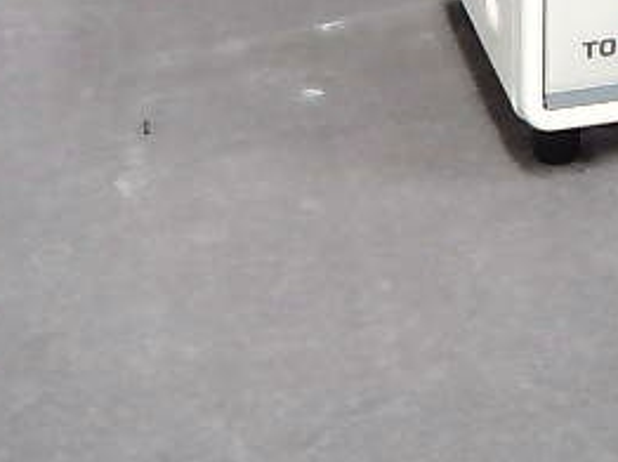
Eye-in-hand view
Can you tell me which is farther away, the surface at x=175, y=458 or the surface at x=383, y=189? surface at x=383, y=189
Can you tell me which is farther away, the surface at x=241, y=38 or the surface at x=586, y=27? surface at x=241, y=38
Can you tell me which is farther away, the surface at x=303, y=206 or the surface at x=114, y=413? surface at x=303, y=206
